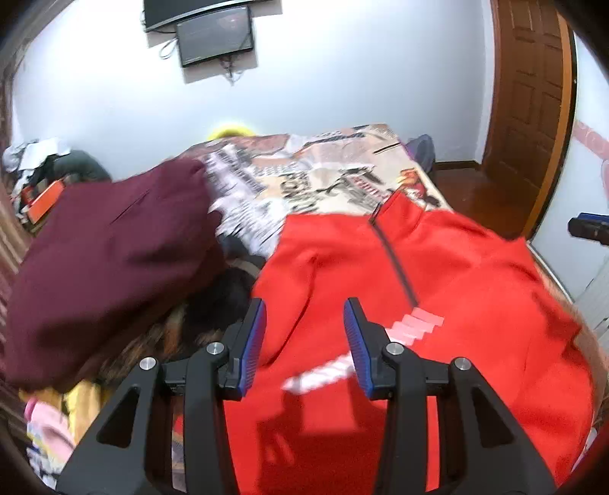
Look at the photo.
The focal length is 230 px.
### Roughly how far is the surface at (365,109) from the surface at (217,119) in the actual scene? Round it.
Approximately 90 cm

### Roughly how far is the surface at (154,137) from the surface at (286,380) in the actual scene? Round it.
Approximately 143 cm

### Roughly how far is the surface at (214,324) from the surface at (389,133) in the actual scene? Round it.
Approximately 76 cm

